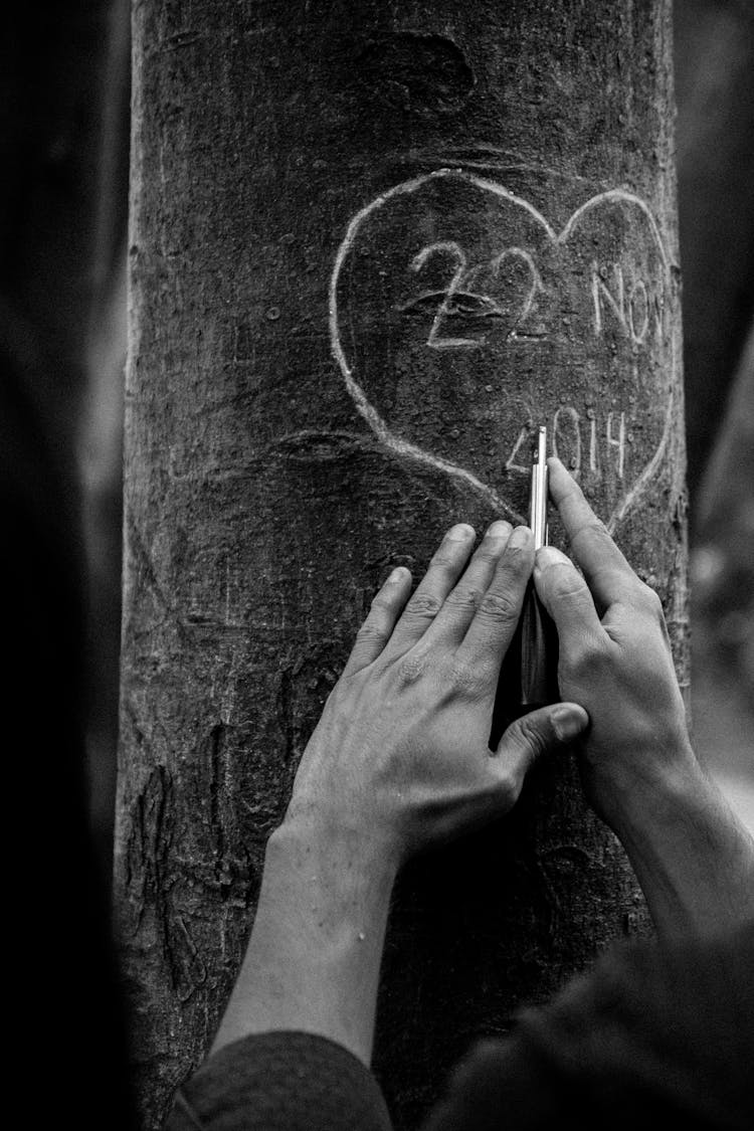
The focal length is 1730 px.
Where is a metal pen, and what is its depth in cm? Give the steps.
Location: (533, 606)
Edges: (537, 706), (542, 425)
Span in pixels = √((542 − 537)² + (706 − 425)²) = 281 px
Real span ≈ 14.0 cm
Distance from the camera = focal length × real span ÷ span in pixels = 1730 × 14.0 ÷ 281 = 86.2 cm
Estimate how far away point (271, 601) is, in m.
0.884
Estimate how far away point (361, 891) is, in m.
0.802
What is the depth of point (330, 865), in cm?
80.7
